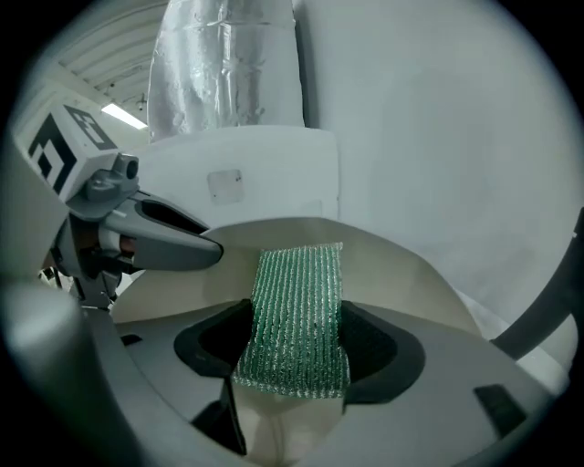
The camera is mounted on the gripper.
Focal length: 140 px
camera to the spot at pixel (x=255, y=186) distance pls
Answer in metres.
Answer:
~0.235 metres
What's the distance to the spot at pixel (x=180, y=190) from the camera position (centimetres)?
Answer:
~17.7 centimetres
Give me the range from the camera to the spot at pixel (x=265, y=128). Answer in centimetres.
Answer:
~20.8 centimetres
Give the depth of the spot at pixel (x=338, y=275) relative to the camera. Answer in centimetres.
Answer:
~10.0 centimetres
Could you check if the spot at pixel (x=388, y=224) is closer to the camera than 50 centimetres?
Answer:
Yep
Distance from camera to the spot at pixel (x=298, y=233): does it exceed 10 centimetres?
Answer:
Yep
